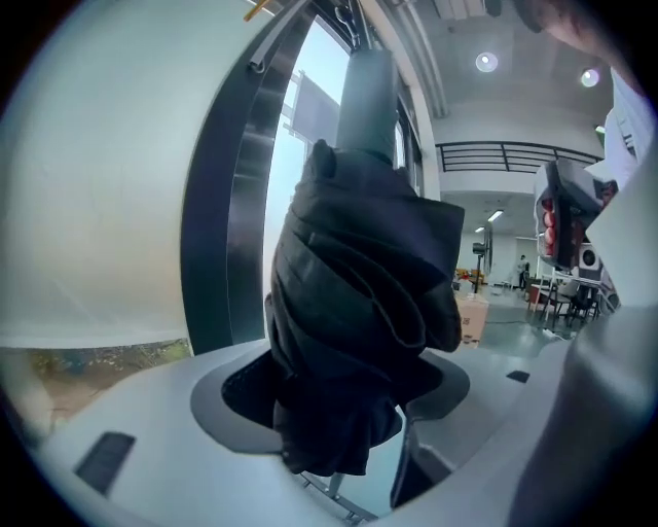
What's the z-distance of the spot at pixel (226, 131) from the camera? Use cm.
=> Estimated at 19.0 cm.
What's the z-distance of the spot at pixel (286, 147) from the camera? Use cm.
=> Estimated at 36.2 cm.
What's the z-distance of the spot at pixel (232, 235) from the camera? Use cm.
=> Estimated at 27.1 cm.
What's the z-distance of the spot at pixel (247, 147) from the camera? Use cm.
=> Estimated at 27.0 cm.
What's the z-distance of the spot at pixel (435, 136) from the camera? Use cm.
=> Estimated at 263.5 cm.
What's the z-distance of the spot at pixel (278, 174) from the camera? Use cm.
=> Estimated at 35.9 cm.
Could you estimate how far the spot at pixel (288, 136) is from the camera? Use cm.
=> Somewhere near 35.9 cm.
